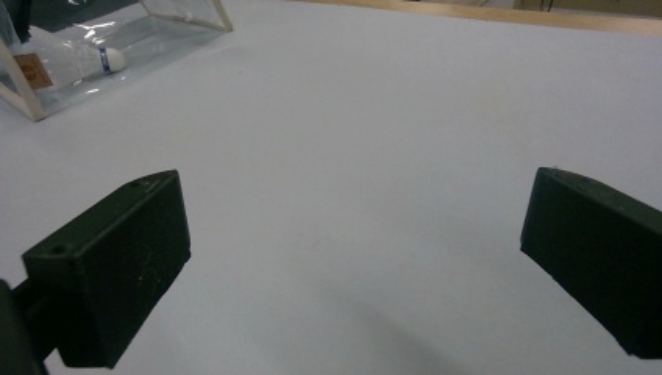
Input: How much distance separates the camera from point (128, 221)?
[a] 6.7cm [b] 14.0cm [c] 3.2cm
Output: [a]
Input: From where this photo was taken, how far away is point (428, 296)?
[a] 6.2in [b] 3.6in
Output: [a]
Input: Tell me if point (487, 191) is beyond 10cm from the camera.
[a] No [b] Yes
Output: [b]
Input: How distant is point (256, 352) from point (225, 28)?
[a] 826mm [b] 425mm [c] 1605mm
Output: [b]
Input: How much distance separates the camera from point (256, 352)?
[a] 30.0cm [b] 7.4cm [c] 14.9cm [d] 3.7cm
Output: [c]
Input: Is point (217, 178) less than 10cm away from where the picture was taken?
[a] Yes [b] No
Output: [b]
